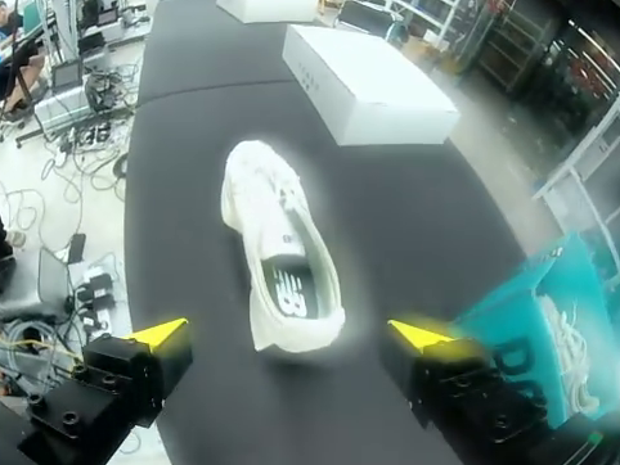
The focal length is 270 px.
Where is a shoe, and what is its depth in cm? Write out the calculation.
Pixel: (281, 249)
Opposite edges: (246, 258), (322, 239)
Apparent span = √((322 − 246)² + (258 − 239)²) = 78 px
Physical span ≈ 7.6 cm
Depth = focal length × physical span / apparent span = 270 × 7.6 / 78 = 26.3 cm
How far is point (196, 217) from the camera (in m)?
0.354
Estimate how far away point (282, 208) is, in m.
0.279
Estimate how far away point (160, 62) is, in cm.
56.4
